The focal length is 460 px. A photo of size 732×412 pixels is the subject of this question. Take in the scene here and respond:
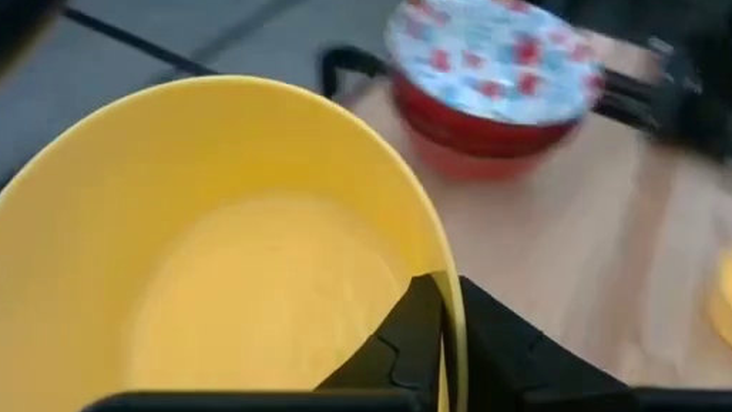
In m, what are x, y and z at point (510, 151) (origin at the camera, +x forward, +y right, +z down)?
(0.234, 0.075, -0.028)

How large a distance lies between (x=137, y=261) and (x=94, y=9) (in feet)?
9.031

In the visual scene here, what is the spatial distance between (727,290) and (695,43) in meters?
0.310

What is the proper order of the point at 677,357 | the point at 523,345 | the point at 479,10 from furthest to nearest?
1. the point at 677,357
2. the point at 479,10
3. the point at 523,345

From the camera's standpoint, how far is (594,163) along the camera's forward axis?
1.687 ft

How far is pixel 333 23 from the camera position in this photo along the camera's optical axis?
2274mm

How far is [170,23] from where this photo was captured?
2.297 meters

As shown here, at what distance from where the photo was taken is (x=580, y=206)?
474 mm

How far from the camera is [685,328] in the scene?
0.381 m

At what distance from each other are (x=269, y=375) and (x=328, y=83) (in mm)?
526

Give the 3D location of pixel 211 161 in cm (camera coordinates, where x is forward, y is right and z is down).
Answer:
(13.4, -4.3, -1.2)

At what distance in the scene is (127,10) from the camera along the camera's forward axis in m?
2.377

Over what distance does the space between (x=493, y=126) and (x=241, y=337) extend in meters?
0.154

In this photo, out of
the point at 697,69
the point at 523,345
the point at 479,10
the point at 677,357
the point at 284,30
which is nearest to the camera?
the point at 523,345

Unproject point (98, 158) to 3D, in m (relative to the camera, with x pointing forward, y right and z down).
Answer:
(0.126, -0.070, -0.012)

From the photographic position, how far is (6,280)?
0.405 ft

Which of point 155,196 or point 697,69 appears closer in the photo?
point 155,196

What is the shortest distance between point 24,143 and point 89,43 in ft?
2.136

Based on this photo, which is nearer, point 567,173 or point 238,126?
point 238,126

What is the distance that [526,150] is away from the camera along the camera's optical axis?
23.4cm

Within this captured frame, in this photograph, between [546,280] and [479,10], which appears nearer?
[479,10]

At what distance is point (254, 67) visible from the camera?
2050 millimetres

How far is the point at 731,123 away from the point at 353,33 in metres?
1.923
